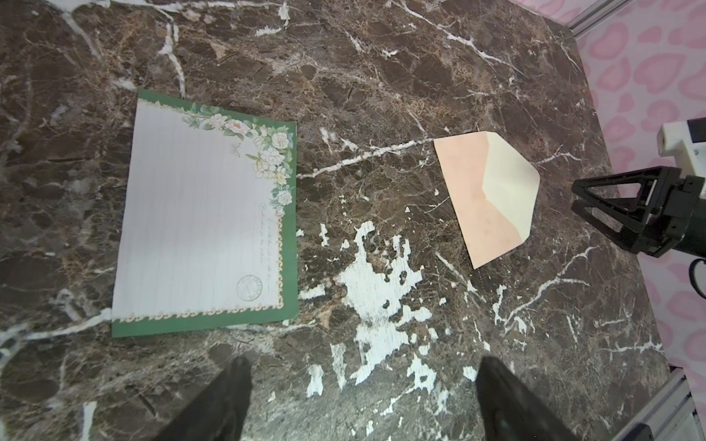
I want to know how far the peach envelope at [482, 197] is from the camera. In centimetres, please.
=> Approx. 38.1 cm
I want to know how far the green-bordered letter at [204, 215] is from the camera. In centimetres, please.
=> Approx. 23.4 cm
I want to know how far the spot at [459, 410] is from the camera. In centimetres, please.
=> Approx. 30.7 cm
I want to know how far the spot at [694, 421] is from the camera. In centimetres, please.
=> Approx. 53.5 cm
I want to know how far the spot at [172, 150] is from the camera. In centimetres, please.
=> Approx. 23.1 cm
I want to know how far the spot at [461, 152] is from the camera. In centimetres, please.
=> Approx. 38.0 cm
